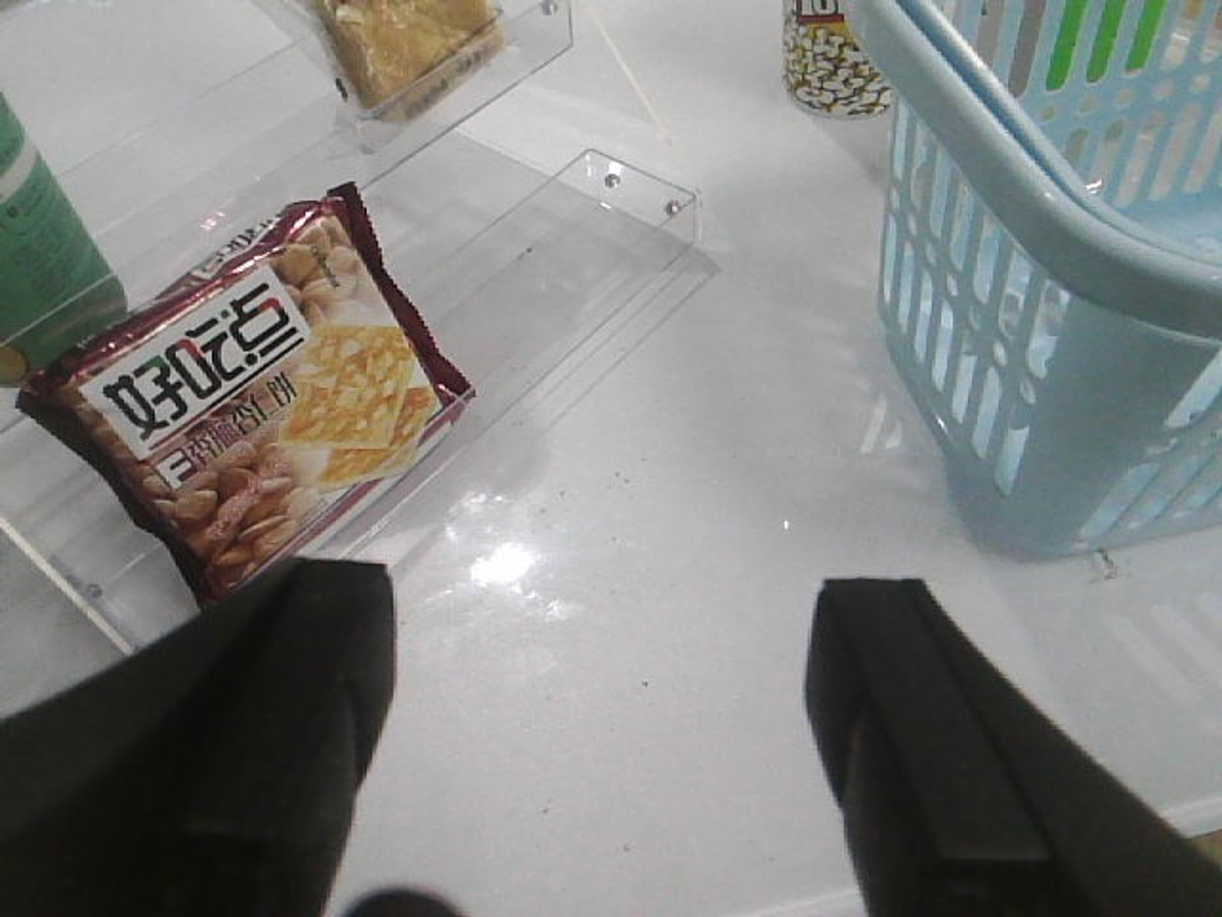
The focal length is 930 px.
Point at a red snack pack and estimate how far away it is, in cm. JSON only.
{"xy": [281, 383], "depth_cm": 37.1}
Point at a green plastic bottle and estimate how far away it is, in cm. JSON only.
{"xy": [62, 295], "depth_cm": 34.4}
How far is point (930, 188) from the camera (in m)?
0.36
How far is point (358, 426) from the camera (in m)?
0.40
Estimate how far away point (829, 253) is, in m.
0.52
